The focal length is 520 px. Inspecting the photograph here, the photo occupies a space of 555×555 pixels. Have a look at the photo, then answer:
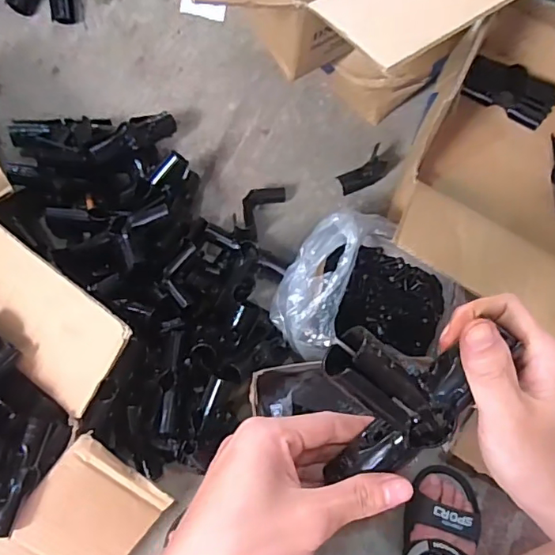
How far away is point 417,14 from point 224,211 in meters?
0.359

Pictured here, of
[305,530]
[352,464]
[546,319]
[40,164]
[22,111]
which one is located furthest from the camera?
[22,111]

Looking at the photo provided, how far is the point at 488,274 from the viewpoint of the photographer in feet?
1.910

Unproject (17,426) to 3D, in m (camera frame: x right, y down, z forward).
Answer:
(-0.279, 0.165, 0.562)

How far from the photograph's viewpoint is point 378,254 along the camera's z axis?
0.737m

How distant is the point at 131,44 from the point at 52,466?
0.627m

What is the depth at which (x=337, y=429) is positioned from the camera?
287 millimetres

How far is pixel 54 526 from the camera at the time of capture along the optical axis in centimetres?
56.2

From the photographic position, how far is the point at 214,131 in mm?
838

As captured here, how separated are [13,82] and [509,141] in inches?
28.81

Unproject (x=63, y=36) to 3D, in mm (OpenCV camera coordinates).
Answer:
(-309, -341, 866)

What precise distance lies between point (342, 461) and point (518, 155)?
0.667 m

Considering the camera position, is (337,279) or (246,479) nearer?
(246,479)

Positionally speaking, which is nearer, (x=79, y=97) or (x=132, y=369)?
(x=132, y=369)

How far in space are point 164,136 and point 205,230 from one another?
147 mm

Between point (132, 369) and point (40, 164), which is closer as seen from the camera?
point (132, 369)

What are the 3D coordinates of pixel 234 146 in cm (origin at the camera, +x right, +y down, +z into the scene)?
(-6.0, -18.6, 83.0)

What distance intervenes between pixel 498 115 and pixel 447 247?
0.313m

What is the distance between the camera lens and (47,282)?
551 millimetres

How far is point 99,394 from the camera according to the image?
0.599m

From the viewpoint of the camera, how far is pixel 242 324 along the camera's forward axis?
679 mm

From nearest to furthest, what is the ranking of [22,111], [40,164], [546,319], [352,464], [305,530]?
1. [305,530]
2. [352,464]
3. [546,319]
4. [40,164]
5. [22,111]

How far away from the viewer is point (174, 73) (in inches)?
34.05
